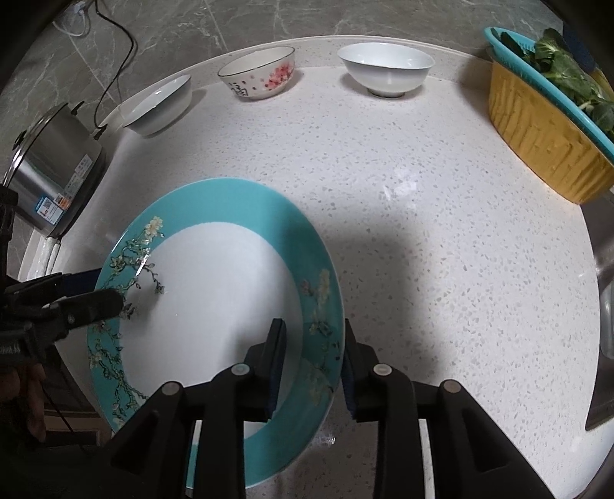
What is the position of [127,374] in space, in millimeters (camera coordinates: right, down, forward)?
(-154, 94, 142)

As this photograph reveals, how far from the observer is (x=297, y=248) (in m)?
0.140

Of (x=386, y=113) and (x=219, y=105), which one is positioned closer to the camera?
(x=386, y=113)

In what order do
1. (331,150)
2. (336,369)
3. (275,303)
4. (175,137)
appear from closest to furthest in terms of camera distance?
(336,369) → (275,303) → (331,150) → (175,137)

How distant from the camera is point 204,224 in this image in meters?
0.180

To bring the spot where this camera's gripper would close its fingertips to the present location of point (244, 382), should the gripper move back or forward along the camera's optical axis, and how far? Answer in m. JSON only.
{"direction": "back", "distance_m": 0.057}

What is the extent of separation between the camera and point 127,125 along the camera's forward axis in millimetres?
246

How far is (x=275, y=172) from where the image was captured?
8.07 inches

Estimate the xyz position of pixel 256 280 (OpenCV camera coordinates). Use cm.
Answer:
(-3.5, 1.0, 16.2)

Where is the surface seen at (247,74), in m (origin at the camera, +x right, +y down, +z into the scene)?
(-0.071, -0.230, 0.207)

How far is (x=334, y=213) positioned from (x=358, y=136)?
10.0cm

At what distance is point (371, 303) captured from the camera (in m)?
0.146

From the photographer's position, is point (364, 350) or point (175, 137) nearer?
point (364, 350)

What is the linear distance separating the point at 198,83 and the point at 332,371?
0.556 metres

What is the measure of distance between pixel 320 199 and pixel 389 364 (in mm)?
132

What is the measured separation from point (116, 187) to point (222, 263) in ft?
1.074

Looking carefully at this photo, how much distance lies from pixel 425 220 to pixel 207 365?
0.196m

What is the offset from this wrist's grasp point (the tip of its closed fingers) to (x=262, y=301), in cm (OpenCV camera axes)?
(-3.1, -1.2, 2.8)

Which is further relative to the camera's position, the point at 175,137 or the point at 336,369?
the point at 175,137

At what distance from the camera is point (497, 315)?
124 mm

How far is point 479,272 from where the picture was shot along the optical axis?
0.139 metres

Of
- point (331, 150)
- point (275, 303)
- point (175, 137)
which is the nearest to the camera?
point (275, 303)

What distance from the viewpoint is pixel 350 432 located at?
0.384 ft

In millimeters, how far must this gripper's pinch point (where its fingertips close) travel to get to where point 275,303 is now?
34

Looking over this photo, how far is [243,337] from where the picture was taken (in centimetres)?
15.3

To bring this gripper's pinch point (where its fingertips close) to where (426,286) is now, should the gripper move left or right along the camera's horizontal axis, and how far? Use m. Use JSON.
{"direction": "right", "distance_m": 0.080}

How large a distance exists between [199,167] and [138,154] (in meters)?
0.221
